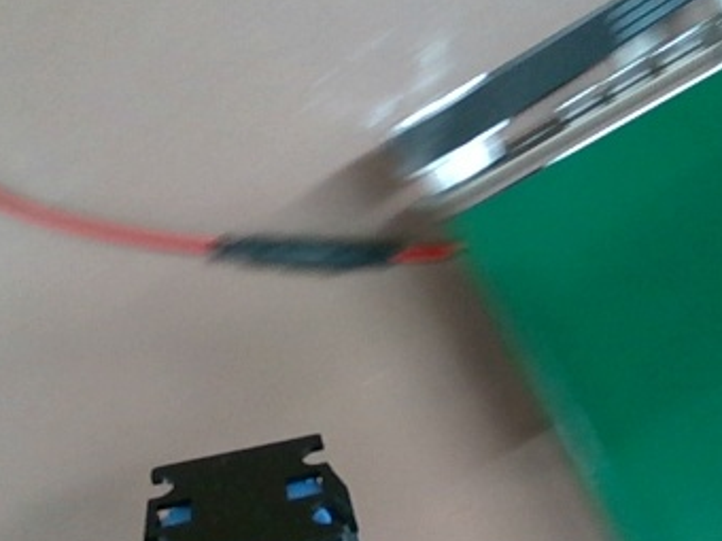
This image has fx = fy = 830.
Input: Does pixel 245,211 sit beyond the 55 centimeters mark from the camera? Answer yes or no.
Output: No.
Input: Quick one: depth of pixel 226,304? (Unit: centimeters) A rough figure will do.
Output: I'd estimate 28 centimeters.
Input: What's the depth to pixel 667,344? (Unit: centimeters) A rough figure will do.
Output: 23 centimeters or so.
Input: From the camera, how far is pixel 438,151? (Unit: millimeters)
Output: That's 212 millimeters.
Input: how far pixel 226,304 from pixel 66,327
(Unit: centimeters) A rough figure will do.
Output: They're about 5 centimeters apart.
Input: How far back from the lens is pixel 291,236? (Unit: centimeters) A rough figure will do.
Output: I'd say 28 centimeters.
